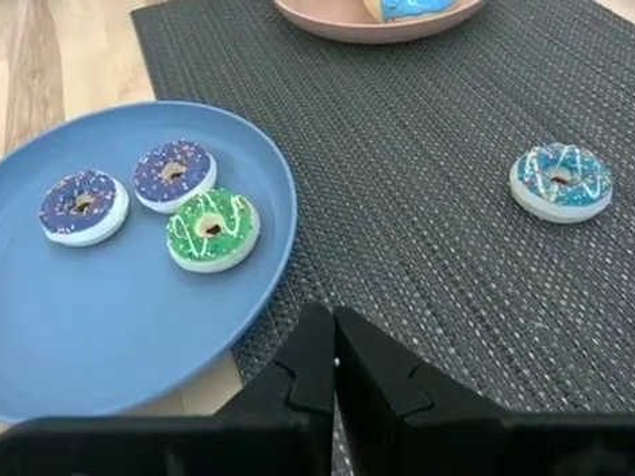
A gripper closing on the small blue-iced sprinkled donut seen at (x=85, y=204) needs an opening of about 48 mm.
Edge to edge, the small green-iced donut seen at (x=214, y=227) spans 48 mm.
The distance from the camera to the blue plate is 214 mm.
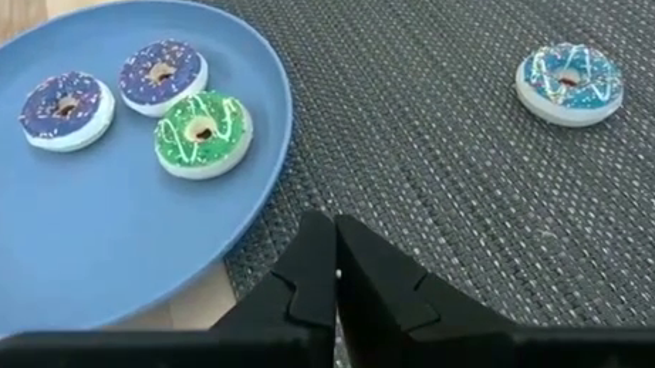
The distance from the camera to the blue plate is 213 mm.
